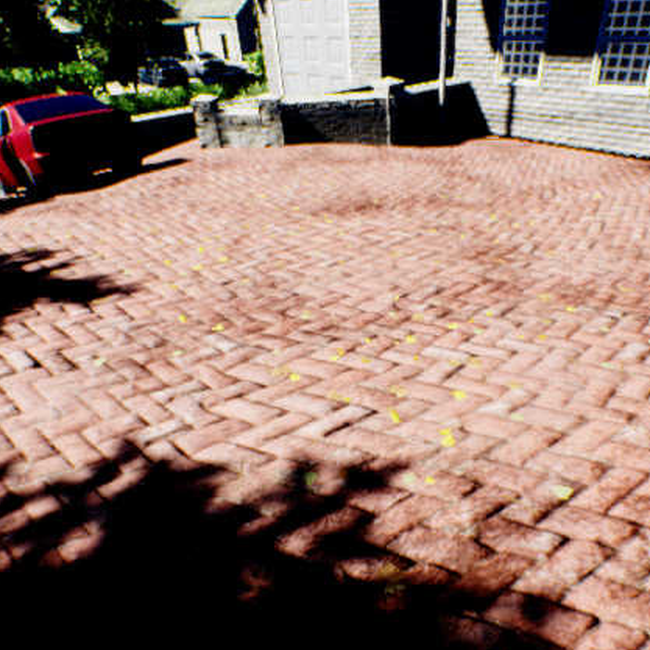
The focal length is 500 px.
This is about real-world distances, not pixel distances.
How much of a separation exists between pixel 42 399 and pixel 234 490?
184 cm

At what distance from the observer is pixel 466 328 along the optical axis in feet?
14.0

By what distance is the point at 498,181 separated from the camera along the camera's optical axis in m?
7.83

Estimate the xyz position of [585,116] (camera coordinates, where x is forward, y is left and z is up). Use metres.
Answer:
(8.91, -4.80, 3.83)

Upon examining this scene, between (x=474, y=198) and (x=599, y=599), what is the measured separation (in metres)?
5.87

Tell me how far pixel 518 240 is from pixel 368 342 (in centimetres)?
279

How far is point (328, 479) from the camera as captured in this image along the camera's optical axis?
2961mm

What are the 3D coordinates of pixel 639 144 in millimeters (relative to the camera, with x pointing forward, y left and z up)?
(8352, -5494, 3144)

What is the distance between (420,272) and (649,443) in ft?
8.98

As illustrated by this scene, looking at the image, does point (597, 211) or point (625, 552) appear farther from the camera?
point (597, 211)

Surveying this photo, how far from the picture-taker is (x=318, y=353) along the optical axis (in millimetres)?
4038

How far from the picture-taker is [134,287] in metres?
5.29

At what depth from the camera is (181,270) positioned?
218 inches

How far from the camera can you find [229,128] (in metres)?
10.1

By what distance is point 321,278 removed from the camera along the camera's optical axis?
5137 mm

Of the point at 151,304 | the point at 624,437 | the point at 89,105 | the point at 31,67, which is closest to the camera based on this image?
the point at 624,437

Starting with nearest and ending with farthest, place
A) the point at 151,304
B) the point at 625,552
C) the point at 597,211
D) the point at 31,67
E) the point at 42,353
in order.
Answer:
the point at 625,552
the point at 42,353
the point at 151,304
the point at 597,211
the point at 31,67

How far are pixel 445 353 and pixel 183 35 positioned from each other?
4618 cm

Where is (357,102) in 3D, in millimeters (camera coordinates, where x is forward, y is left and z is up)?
(9459, -649, 4189)

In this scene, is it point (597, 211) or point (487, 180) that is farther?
point (487, 180)

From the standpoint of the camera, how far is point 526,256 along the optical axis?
5408 millimetres

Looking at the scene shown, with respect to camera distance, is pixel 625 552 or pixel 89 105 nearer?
pixel 625 552

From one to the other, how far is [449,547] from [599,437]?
1.34m
